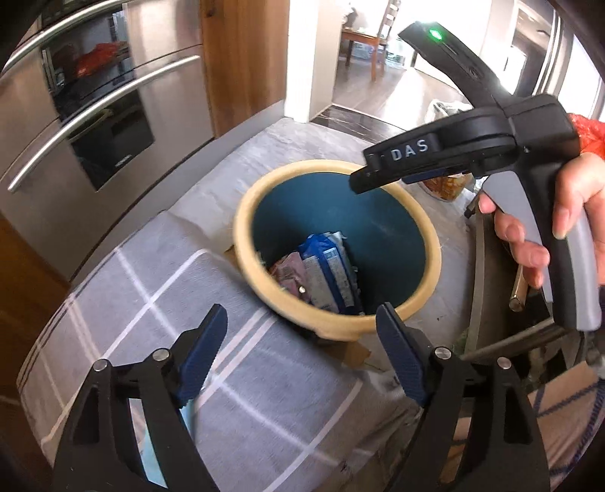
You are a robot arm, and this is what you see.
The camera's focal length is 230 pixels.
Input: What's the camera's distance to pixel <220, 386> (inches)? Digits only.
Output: 7.9
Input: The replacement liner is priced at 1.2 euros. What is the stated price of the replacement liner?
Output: 1.2 euros
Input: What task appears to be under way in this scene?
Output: A person appears to be using handheld grippers to handle items in or around a round bin in a kitchen.
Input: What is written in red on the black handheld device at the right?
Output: The lettering on the device is white rather than red, and it reads "DAS".
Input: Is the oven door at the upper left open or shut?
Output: The oven door is shut.
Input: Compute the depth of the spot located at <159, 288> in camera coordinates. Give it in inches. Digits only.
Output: 9.9
